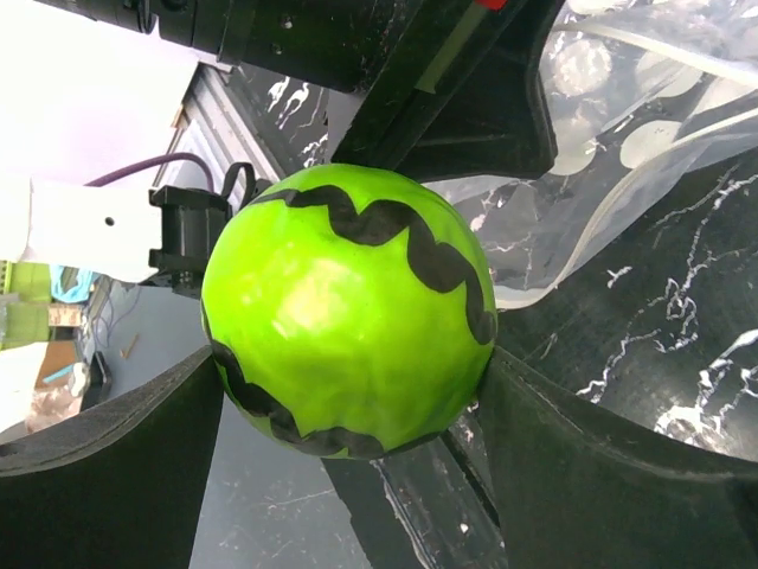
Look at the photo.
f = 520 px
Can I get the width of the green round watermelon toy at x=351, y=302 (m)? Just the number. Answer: 0.071
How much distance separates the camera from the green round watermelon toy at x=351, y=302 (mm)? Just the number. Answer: 109
